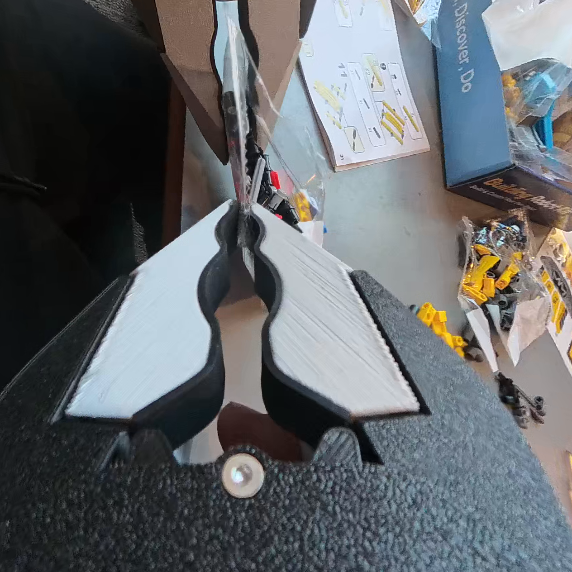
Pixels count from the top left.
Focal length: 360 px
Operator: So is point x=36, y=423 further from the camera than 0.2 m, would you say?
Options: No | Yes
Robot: No
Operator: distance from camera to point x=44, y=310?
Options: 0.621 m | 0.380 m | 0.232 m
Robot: 0.232 m
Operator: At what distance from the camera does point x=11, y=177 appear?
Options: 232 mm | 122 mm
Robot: 232 mm
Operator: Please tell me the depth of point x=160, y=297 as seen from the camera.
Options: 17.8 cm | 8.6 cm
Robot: 8.6 cm
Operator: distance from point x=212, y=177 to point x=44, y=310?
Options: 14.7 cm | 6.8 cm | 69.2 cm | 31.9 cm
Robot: 14.7 cm
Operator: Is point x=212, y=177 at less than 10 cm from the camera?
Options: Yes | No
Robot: No
